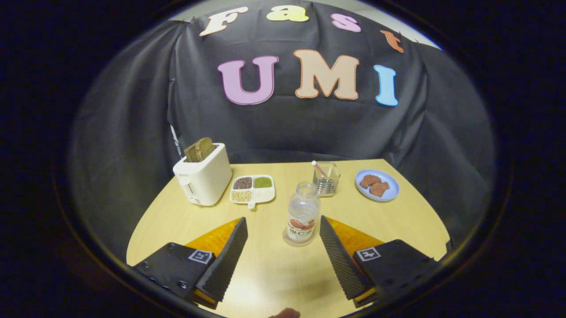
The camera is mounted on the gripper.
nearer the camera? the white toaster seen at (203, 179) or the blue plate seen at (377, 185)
It looks like the white toaster is nearer.

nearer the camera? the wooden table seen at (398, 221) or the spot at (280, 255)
It looks like the spot at (280, 255) is nearer.

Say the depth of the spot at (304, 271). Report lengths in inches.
It's about 9 in away.

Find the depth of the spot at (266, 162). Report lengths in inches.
The spot at (266, 162) sits about 30 in away.

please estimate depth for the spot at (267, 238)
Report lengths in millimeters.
Roughly 312 mm.

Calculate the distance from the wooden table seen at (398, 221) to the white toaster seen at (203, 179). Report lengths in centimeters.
Roughly 61 cm in a straight line.

